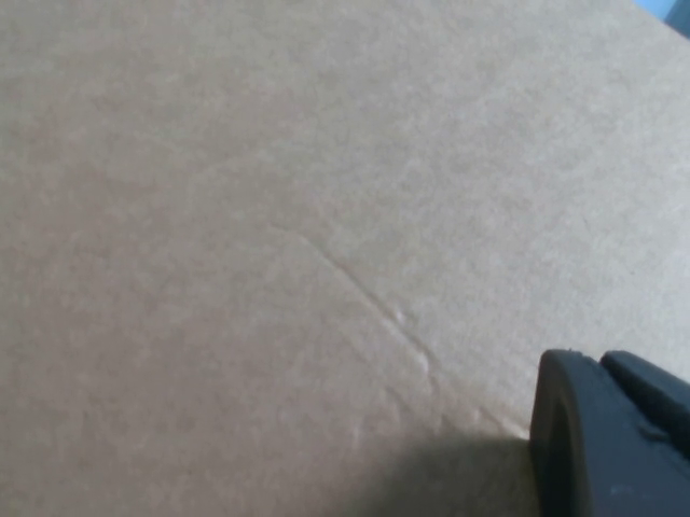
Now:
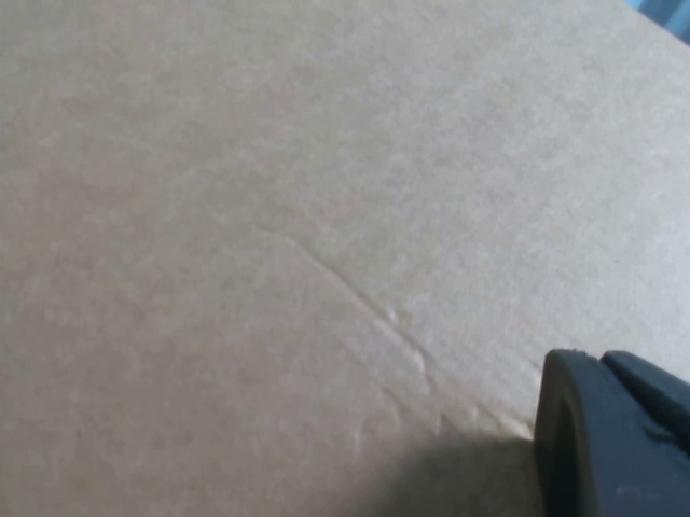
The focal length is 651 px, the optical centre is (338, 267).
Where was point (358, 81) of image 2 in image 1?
[380, 87]
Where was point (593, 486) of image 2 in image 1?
on the gripper
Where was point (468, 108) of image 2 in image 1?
[489, 117]
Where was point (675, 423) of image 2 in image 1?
on the gripper
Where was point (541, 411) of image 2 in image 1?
on the gripper
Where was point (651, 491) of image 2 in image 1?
on the gripper
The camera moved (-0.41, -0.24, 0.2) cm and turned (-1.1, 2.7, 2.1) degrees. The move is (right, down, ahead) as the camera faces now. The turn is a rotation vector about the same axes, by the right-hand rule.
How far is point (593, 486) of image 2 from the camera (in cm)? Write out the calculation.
Same point in image 1: it moves with the camera, so can't triangulate
Depth ≈ 7.4 cm
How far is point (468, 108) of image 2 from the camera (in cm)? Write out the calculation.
Same point in image 1: (489, 117)
Lens distortion: small
Without the rotation = (489, 117) rotated by (1.1, -2.7, -2.1) degrees = (452, 100)
Parallax in x = 452 - 468 = -16 px
Pixels from centre = 452 - 338 = 114 px
Depth = (focal length · move right - pixels from centre · move ahead) / parallax = (651 · (-0.41) - 114 · 0.2) / (-16) = (-266.91 - 22.8) / (-16) = -289.71 / (-16) = 18.1 cm
